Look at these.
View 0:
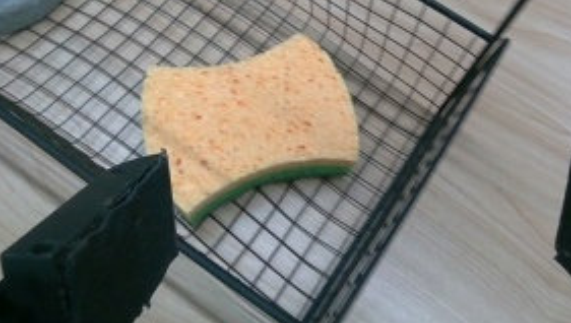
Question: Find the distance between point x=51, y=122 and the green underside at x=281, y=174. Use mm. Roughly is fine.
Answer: 124 millimeters

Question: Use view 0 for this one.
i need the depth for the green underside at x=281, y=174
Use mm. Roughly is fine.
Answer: 215 millimeters

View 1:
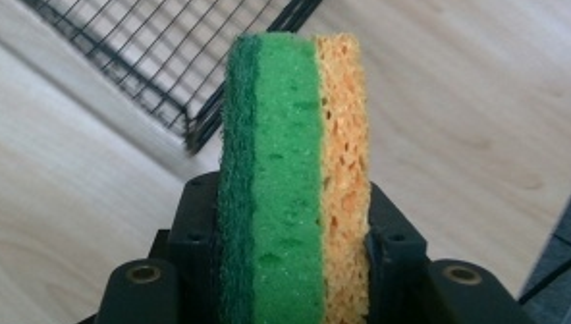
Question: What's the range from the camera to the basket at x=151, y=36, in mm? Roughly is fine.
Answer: 247 millimeters

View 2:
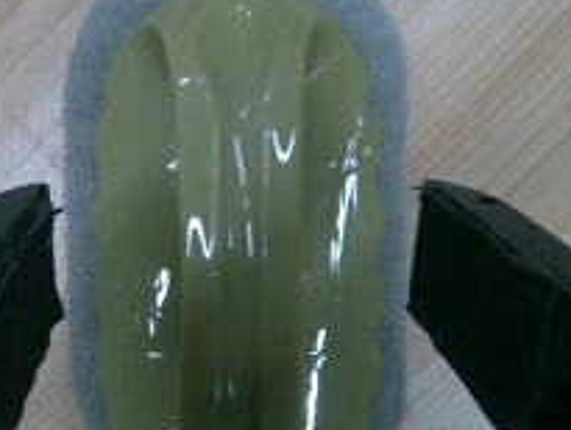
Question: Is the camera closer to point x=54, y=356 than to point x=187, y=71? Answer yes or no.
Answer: no

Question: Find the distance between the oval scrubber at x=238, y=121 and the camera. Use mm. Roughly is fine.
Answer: 108 millimeters

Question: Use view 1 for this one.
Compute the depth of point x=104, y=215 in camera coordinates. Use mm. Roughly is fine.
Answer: 225 millimeters

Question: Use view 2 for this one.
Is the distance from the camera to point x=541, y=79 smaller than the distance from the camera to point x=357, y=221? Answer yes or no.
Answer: no

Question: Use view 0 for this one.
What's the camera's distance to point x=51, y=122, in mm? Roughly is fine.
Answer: 240 millimeters

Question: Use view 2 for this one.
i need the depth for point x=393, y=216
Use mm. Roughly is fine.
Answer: 160 millimeters

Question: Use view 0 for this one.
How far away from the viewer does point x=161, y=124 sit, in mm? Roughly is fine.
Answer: 211 millimeters

